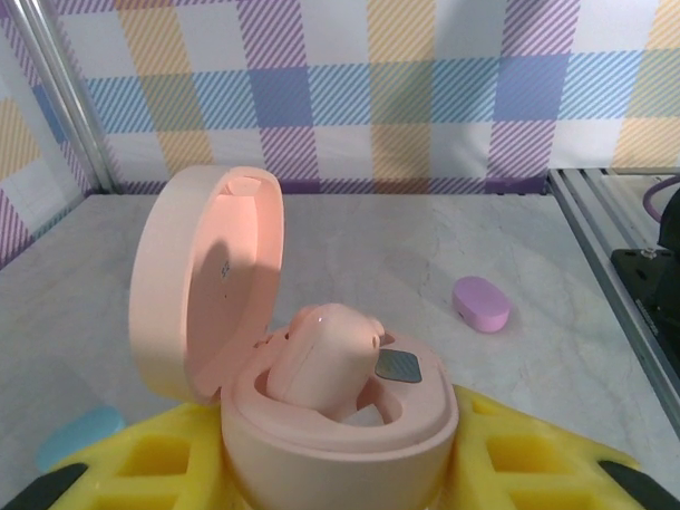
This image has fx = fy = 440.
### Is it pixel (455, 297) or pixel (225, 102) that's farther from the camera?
Pixel (225, 102)

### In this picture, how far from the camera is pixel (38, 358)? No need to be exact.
421 millimeters

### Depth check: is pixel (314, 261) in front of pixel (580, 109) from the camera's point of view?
Yes

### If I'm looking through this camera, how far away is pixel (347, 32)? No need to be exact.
586 millimeters

